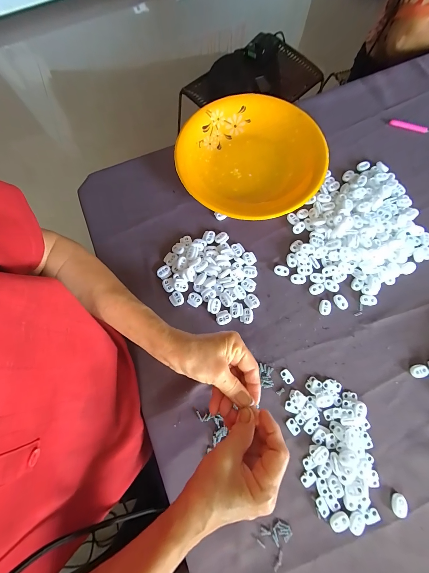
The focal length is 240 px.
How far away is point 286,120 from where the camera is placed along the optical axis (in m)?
0.41

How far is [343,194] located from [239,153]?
0.19m

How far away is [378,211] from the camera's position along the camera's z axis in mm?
382

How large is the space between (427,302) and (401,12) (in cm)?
65.0

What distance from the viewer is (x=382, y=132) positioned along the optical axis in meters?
0.44

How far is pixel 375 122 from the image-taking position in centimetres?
44.4

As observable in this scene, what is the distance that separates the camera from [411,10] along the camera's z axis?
48.6 cm

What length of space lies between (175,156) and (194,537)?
1.503 feet

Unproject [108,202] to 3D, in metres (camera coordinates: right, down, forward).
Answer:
(-0.181, -0.144, 0.399)

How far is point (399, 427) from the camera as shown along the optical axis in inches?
12.90

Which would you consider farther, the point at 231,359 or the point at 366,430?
the point at 366,430

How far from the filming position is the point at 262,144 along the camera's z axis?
0.42 metres

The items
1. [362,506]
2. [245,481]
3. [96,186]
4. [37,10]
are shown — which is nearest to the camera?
[245,481]

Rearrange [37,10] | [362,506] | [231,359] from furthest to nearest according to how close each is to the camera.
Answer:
1. [37,10]
2. [362,506]
3. [231,359]

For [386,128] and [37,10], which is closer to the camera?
[386,128]

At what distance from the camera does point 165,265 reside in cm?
37.3

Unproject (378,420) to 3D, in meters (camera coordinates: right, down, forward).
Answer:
(0.213, 0.172, 0.329)

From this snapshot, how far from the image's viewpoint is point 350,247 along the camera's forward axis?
365 mm

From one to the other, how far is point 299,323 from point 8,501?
34.4 cm

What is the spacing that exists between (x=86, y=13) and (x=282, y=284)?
7.382 feet

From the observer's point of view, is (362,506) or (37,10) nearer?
(362,506)

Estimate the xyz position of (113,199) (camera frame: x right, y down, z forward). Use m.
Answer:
(-0.173, -0.152, 0.401)

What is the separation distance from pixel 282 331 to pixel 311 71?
829 mm
